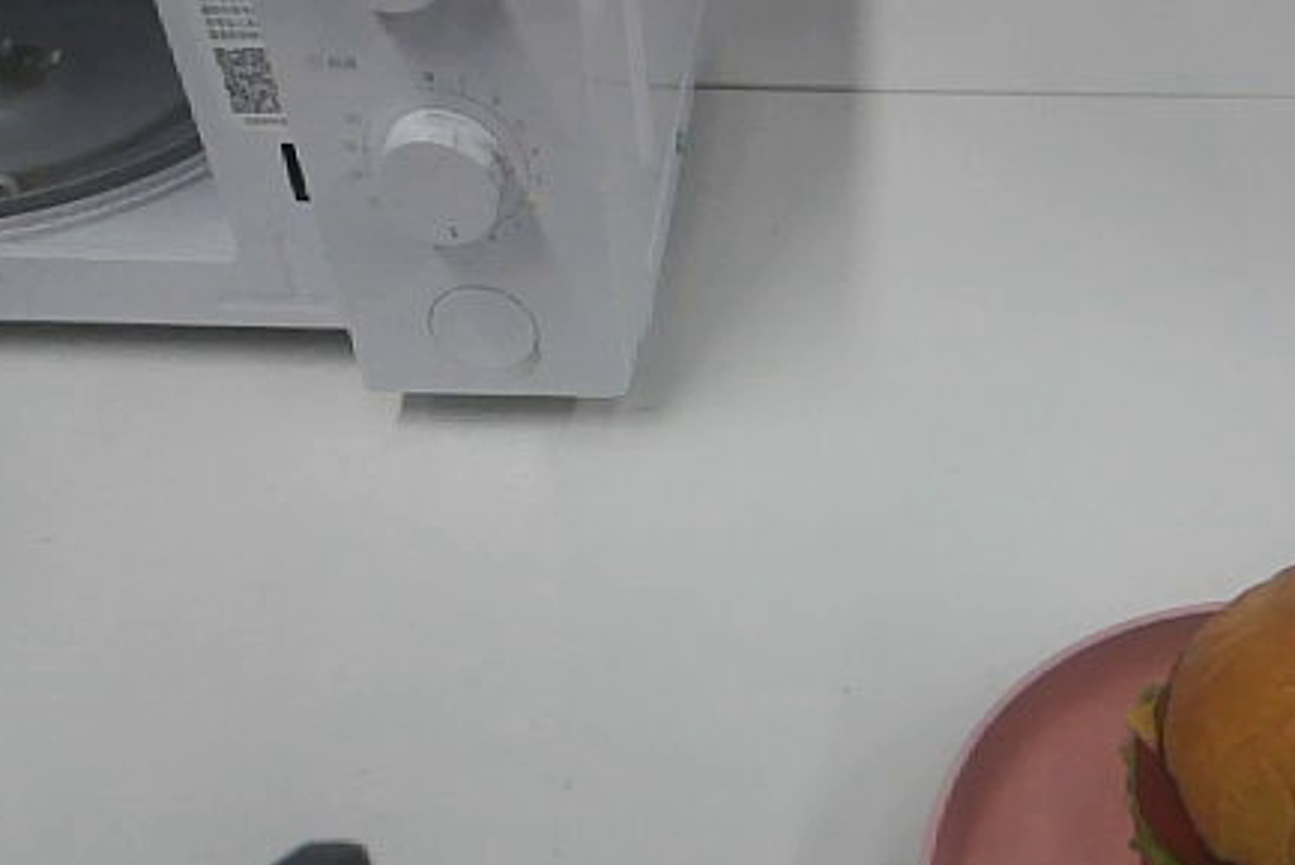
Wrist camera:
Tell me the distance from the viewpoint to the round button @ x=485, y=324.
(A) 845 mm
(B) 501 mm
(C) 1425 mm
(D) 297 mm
(B) 501 mm
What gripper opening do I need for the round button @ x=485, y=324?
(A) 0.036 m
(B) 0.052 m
(A) 0.036 m
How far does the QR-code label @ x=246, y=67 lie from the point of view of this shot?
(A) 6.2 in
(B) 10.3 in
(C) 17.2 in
(C) 17.2 in
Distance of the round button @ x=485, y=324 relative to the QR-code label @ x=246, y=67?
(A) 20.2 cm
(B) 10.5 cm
(B) 10.5 cm
